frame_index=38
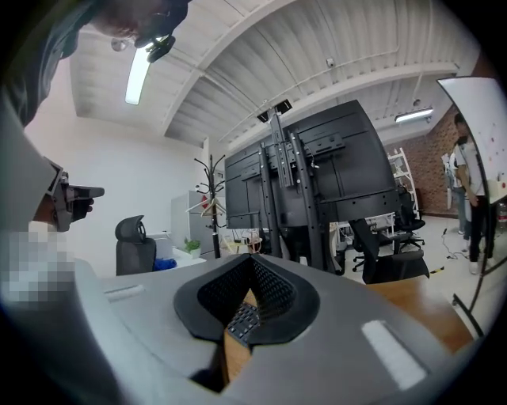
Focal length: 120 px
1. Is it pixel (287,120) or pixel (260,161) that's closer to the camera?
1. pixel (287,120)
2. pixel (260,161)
2
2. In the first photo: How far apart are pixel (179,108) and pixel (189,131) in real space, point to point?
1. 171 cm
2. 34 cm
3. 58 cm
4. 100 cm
3
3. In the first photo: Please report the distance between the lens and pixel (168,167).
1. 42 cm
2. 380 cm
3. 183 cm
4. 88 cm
3
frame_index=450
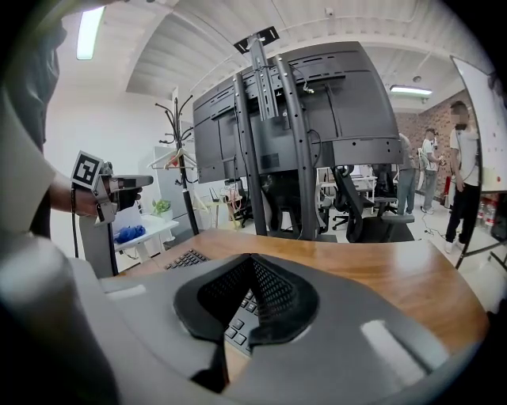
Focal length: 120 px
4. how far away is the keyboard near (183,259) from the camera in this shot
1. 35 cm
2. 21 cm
1
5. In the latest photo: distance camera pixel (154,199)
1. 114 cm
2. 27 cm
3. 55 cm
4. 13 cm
1
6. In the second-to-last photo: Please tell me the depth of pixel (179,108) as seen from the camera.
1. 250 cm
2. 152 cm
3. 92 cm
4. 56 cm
2
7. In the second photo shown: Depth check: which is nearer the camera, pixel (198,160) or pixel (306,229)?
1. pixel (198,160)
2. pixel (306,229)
2
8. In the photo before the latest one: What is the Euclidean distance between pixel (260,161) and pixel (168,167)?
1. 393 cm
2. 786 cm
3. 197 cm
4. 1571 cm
3
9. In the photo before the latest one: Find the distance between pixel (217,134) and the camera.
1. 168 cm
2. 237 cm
2
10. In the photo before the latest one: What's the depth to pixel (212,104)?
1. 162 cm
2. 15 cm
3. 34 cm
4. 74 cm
1
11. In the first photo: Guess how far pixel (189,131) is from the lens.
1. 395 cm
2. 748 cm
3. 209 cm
3
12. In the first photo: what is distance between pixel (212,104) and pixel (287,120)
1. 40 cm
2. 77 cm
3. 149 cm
3
